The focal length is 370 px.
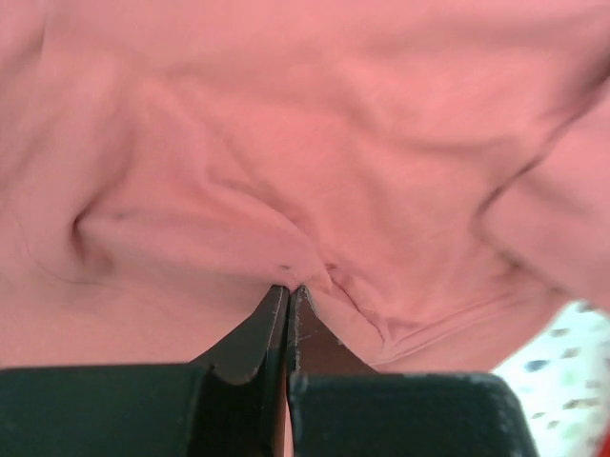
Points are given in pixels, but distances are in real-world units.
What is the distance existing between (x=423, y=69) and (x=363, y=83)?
0.118 ft

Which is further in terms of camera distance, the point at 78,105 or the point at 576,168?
the point at 576,168

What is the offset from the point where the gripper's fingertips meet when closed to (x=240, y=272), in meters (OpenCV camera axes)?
(-0.026, -0.004, 0.035)

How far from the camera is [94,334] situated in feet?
0.631

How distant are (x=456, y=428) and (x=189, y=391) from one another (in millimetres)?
24

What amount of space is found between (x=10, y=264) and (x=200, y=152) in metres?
0.105

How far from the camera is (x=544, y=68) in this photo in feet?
0.692

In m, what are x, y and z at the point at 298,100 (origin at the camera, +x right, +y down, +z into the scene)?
(-0.006, -0.067, 0.189)

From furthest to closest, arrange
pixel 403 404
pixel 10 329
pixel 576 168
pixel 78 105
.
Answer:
pixel 576 168
pixel 10 329
pixel 78 105
pixel 403 404

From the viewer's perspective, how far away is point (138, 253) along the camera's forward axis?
0.587ft

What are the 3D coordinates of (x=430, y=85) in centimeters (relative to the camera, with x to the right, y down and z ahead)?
(6.5, -8.0, 20.1)

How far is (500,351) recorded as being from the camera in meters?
0.258

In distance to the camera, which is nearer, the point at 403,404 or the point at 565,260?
the point at 403,404

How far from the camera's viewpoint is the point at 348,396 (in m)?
0.032

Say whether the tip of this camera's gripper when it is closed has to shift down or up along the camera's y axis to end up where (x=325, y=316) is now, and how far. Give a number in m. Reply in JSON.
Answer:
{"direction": "down", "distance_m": 0.023}

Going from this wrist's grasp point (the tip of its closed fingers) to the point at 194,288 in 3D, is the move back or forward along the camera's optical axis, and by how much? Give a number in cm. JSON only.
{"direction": "forward", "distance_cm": 4.1}

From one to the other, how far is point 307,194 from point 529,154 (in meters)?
0.131

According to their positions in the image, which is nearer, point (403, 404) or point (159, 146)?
point (403, 404)

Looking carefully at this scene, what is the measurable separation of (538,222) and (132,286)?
0.233 meters

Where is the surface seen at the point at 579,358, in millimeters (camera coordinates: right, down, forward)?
(212, 100, 290)

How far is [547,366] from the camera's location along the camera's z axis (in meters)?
0.284

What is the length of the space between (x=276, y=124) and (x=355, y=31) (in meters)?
0.060

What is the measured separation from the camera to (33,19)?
15.4 cm

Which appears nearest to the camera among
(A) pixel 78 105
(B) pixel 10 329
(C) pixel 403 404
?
(C) pixel 403 404

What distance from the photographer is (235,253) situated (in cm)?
18.4

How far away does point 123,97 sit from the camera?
0.167m

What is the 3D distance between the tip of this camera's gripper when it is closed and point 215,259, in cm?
5.1
